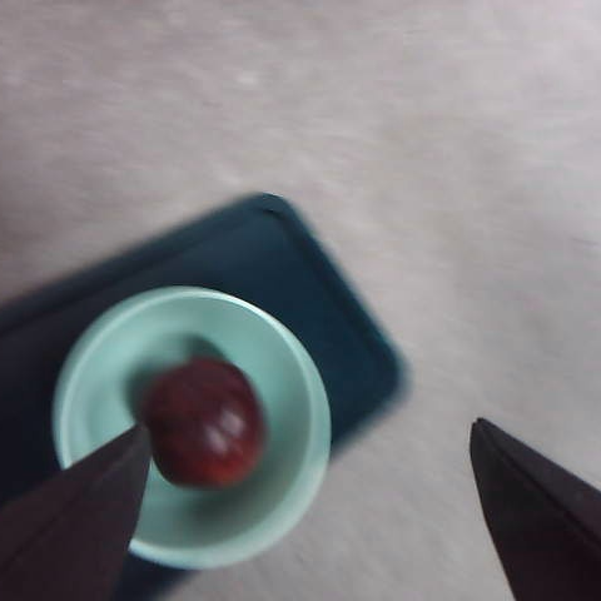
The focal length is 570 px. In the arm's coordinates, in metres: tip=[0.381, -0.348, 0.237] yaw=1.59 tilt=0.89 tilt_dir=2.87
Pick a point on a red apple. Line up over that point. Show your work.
Red apple: pixel (200, 410)
Where the gripper would land: (183, 531)
Error right in the image ~ -0.005 m, after correcting for the viewing angle (in raw pixels, the point is right of the landing spot)
Error up in the image ~ 0.046 m
Image right, in the arm's axes = (cos(yaw), sin(yaw)) = (cos(1.59), sin(1.59)) = (-0.019, 1.000)
Image up, in the arm's axes = (-sin(yaw), cos(yaw)) = (-1.000, -0.019)
Move = error right * image right + error up * image up = -0.005 * (-0.019, 1.000) + 0.046 * (-1.000, -0.019) = (-0.046, -0.006) m
Goal = tip + move = (0.381, -0.348) + (-0.046, -0.006) = (0.335, -0.354) m
Distance to move = sqrt((-0.046)**2 + (-0.006)**2) = 0.046 m
Lined up before moving (within 0.02 m)? 0.046 >= 0.02, so no
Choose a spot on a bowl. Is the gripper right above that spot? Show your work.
Bowl: pixel (159, 328)
Where the gripper would land: (183, 531)
Error right in the image ~ -0.027 m
Error up in the image ~ 0.094 m
Image right, in the arm's axes = (cos(yaw), sin(yaw)) = (cos(1.59), sin(1.59)) = (-0.019, 1.000)
Image up, in the arm's axes = (-sin(yaw), cos(yaw)) = (-1.000, -0.019)
Move = error right * image right + error up * image up = -0.027 * (-0.019, 1.000) + 0.094 * (-1.000, -0.019) = (-0.093, -0.029) m
Goal = tip + move = (0.381, -0.348) + (-0.093, -0.029) = (0.288, -0.377) m
Distance to move = sqrt((-0.093)**2 + (-0.029)**2) = 0.097 m
Lined up (within 0.02 m)? 0.097 >= 0.02, so no
